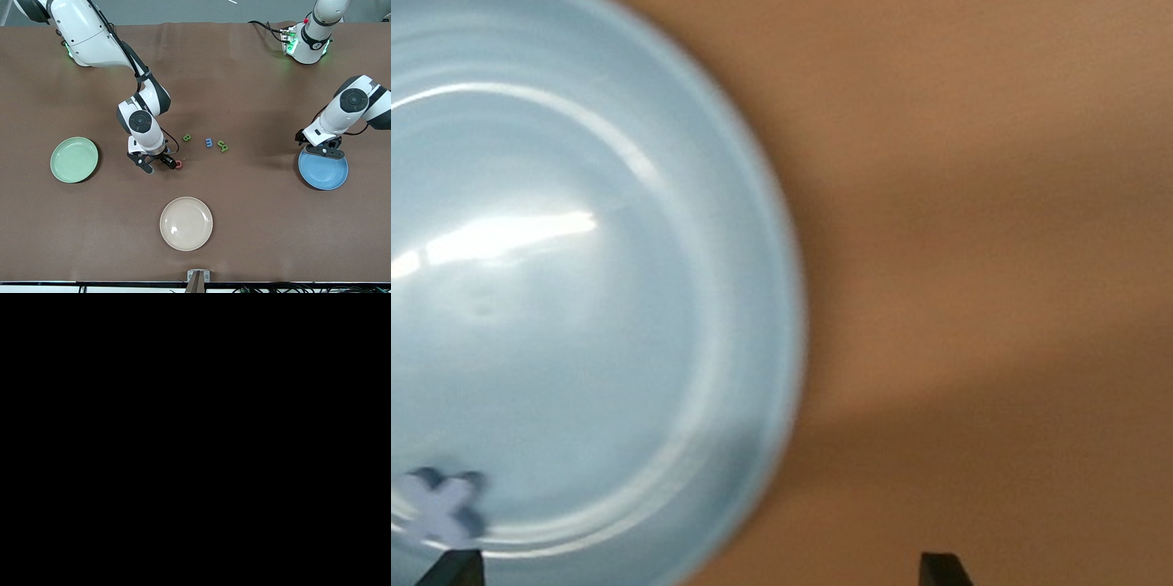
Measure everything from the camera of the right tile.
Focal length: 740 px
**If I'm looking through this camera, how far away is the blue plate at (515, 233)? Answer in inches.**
8.9 inches

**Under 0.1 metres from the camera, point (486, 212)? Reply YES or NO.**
NO

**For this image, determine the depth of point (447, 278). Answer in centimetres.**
22.7 centimetres

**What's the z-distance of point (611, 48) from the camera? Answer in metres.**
0.201 metres

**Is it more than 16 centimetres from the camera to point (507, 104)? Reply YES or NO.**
YES

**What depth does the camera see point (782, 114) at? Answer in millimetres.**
221 millimetres

